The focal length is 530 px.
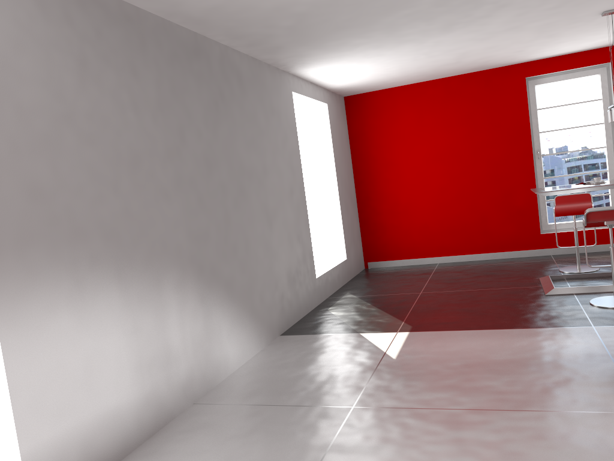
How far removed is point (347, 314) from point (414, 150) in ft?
10.6

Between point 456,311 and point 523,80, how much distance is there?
3767 millimetres

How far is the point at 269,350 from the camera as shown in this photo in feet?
14.9

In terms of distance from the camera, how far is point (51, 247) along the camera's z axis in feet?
8.40

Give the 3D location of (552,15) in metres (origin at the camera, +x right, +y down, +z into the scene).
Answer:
(2.27, -1.98, 4.91)

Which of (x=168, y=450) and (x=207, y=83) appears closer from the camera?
(x=168, y=450)

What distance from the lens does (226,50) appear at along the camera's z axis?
4.49 m

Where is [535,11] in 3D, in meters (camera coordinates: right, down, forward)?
(2.01, -1.93, 4.67)

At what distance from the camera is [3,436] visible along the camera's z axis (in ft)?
7.60

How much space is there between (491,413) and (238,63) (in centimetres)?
344

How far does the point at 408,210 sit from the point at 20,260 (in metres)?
6.09

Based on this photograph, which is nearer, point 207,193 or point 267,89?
point 207,193

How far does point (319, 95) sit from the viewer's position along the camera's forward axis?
681 centimetres

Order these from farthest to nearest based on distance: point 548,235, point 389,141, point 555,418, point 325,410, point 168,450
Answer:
1. point 389,141
2. point 548,235
3. point 325,410
4. point 168,450
5. point 555,418

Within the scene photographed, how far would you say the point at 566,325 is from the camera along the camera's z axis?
4153mm

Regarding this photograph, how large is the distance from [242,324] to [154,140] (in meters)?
1.66

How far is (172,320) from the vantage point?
3.42m

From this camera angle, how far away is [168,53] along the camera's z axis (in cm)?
366

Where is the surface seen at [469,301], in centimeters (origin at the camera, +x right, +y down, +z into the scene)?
(162, 70, 532)

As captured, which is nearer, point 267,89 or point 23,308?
point 23,308

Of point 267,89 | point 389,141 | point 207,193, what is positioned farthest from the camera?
point 389,141

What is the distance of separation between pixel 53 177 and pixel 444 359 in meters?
2.75

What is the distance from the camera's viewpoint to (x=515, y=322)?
173 inches
